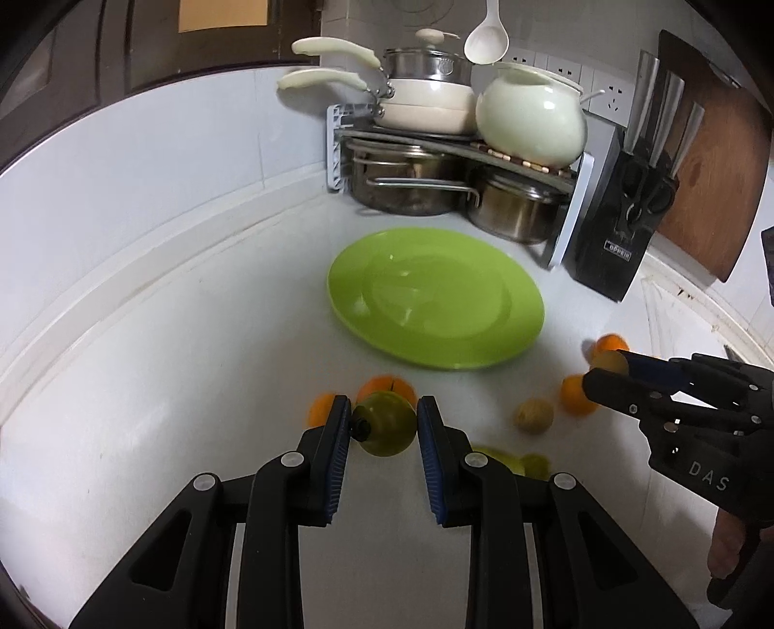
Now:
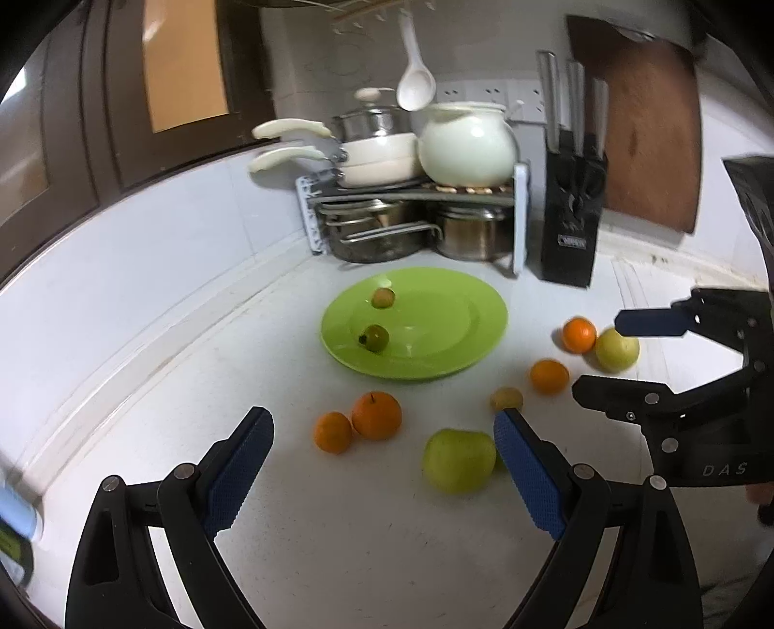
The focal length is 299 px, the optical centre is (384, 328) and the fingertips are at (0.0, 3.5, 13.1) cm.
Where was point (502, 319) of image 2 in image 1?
[539, 316]
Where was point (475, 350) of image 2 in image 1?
[504, 346]
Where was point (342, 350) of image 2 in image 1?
[349, 310]
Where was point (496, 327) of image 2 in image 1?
[531, 324]
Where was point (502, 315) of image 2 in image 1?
[539, 312]
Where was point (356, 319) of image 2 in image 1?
[370, 276]
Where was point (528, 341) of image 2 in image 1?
[557, 347]
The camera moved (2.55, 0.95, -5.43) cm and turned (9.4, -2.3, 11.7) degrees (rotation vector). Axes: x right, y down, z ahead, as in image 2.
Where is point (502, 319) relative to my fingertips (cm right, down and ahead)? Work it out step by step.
Same point in image 1: (539, 316)
Lens distortion: too large to triangulate
Depth by eye ≈ 31.2 cm
Right of the camera ≈ 13.1 cm
Down from the camera ≈ -1.0 cm
Offset = (right, down, depth) - fingertips = (13.1, -1.0, 31.2) - (0.0, 3.5, 13.1) = (13.1, -4.5, 18.1) cm
Between the fingers? no
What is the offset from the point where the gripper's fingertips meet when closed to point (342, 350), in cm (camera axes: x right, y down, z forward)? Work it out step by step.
Same point in image 1: (349, 310)
Lens distortion: small
Corrected for the turn = (349, 310) rotated by (-9.4, 2.3, -11.7) degrees = (363, 365)
Disparity in x = 363 - 342 = 21 px
Pixels from centre = 363 - 384 = -21 px
Depth = (focal length * move right - pixels from centre * move ahead) / disparity = (299 * 2.55 - (-21) * (-5.43)) / 21 = (762.45 - 114.03) / 21 = 648.42 / 21 = 30.9 cm
Right of the camera = (x - centre x) * depth / focal length = (342 - 384) * 30.9 / 299 = -4.3 cm
Down from the camera = (y - centre y) * depth / focal length = (350 - 328) * 30.9 / 299 = 2.3 cm
Offset = (right, down, depth) - fingertips = (-4.3, 2.3, 30.9) - (0.0, 3.5, 13.1) = (-4.3, -1.2, 17.8) cm
Between the fingers? no
